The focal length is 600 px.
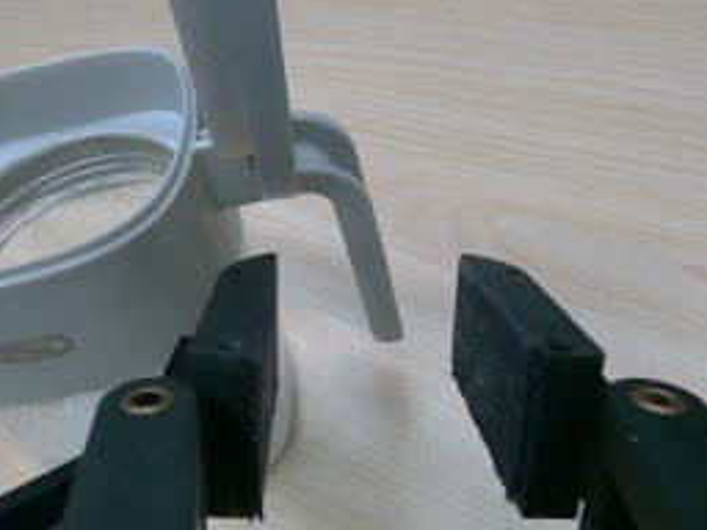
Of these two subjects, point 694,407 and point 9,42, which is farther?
point 9,42

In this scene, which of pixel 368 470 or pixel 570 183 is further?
pixel 570 183

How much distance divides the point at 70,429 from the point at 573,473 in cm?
8.9

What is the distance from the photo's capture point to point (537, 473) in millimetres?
78

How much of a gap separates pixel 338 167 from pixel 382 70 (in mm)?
217

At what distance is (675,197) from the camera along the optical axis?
23.2cm

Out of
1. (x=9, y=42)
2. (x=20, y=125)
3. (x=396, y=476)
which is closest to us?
(x=20, y=125)

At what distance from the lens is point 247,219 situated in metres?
0.251

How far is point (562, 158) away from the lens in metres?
0.254

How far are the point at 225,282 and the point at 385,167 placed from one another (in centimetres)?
18.4

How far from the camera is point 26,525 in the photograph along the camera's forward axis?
0.201ft

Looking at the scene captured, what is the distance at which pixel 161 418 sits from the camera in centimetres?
6.3

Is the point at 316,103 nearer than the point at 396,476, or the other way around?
the point at 396,476

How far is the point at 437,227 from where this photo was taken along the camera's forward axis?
23.6 centimetres

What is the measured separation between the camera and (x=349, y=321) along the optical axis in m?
0.210

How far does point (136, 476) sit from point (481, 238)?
0.190 metres

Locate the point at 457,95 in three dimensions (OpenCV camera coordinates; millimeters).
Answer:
(50, -82, 293)

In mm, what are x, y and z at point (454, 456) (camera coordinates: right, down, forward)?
(29, 55, 175)

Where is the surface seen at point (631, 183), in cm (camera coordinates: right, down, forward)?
(10.7, -3.2, 23.9)

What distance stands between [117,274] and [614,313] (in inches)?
6.32

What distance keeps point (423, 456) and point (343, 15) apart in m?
0.279

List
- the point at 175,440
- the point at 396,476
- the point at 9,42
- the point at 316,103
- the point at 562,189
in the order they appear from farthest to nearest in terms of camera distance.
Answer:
the point at 9,42
the point at 316,103
the point at 562,189
the point at 396,476
the point at 175,440

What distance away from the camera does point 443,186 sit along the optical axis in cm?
25.1
